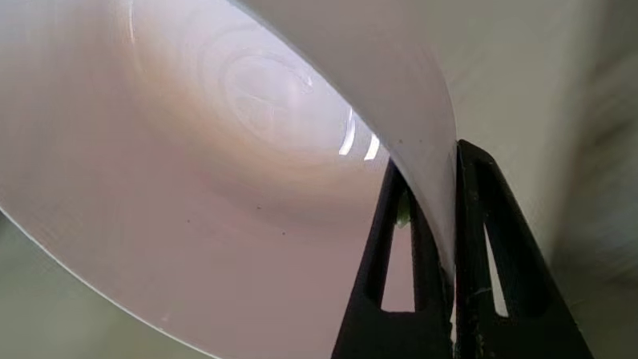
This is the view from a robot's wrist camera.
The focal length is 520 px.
What distance separates pixel x=498, y=90 from pixel x=86, y=335? Report lengths in millimetres. Answer: 294 mm
Compare the depth of pixel x=114, y=358 and pixel x=500, y=66; which is closer to the camera? Answer: Pixel x=500, y=66
Estimate the real-world distance between pixel x=500, y=66 and pixel x=114, y=358. Report lengths in millimetres. Answer: 299 mm
